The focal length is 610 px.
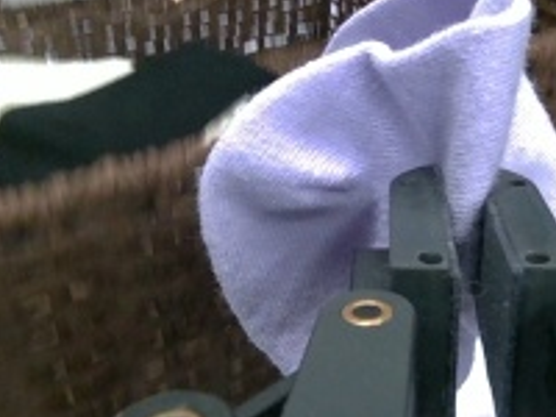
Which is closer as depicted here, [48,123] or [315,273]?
[315,273]

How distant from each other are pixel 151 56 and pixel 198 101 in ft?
0.280

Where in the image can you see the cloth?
(390,112)

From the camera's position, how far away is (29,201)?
139mm

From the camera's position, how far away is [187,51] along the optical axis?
39.0 cm

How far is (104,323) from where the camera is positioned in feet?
0.546

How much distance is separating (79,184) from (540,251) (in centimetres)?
10.3

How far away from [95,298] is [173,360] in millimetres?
40

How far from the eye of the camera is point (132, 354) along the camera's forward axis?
17.9 centimetres

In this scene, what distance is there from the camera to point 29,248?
0.465 ft

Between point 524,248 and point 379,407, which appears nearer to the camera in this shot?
point 379,407

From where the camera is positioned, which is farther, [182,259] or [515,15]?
[182,259]

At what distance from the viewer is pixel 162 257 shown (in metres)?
0.164

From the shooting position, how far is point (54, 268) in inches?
5.84

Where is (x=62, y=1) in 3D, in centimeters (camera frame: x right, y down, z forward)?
(-12.2, -12.0, 37.2)

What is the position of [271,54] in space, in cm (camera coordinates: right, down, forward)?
(-0.4, -11.6, 45.7)

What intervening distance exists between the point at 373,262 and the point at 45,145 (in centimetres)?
25.6

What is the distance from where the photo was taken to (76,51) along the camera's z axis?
38.7 centimetres
